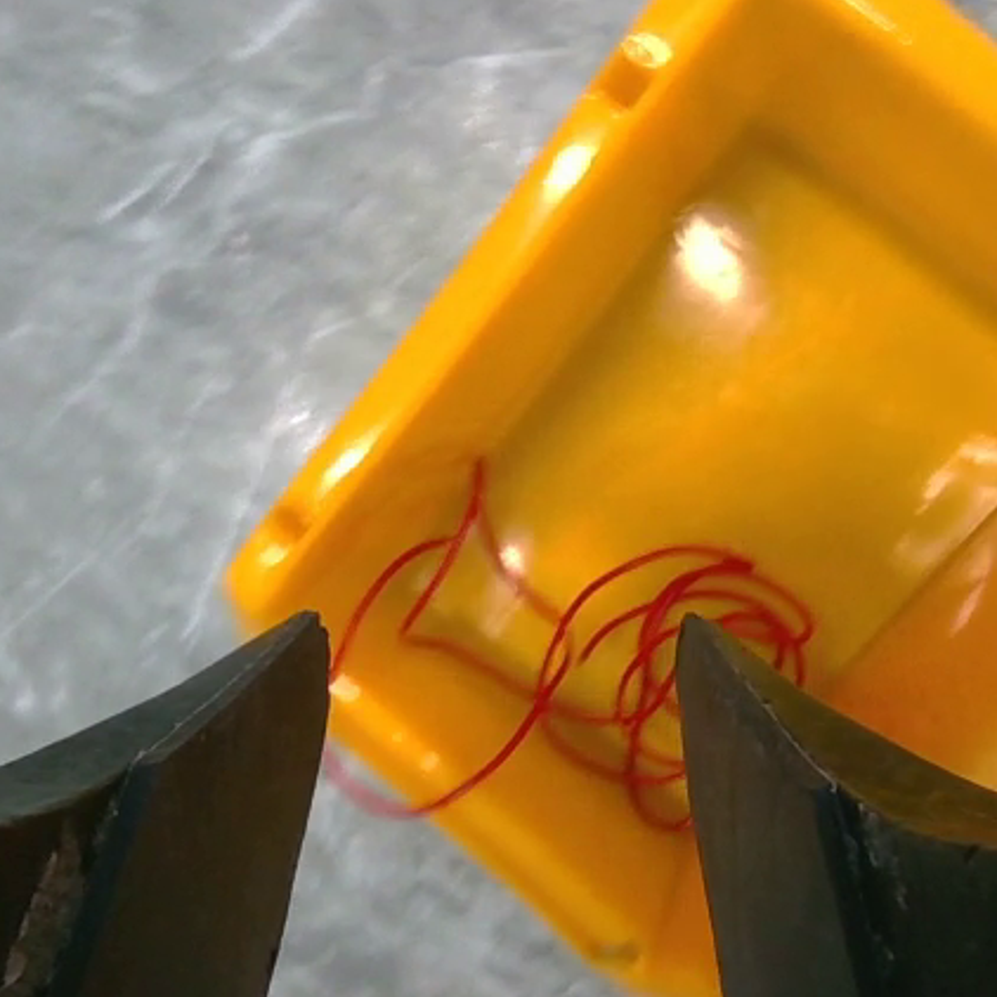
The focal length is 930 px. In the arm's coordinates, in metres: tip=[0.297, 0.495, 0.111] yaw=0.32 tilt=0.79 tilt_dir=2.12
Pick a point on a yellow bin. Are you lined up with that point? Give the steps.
Yellow bin: at (837, 353)
Where the gripper would land if lowered straight down: (590, 560)
Gap right in the image ≈ 0.056 m
Gap up in the image ≈ 0.049 m
Image right, in the arm's axes = (cos(yaw), sin(yaw)) = (cos(0.32), sin(0.32)) = (0.949, 0.315)
Image up, in the arm's axes = (-sin(yaw), cos(yaw)) = (-0.315, 0.949)
Move = gap right × image right + gap up × image up = 0.056 × (0.949, 0.315) + 0.049 × (-0.315, 0.949) = (0.038, 0.064) m
New position = tip + move = (0.297, 0.495) + (0.038, 0.064) = (0.335, 0.559) m
Distance to move = √(0.038² + 0.064²) = 0.074 m
Lined up (within 0.02 m)? 0.074 ≥ 0.02, so no
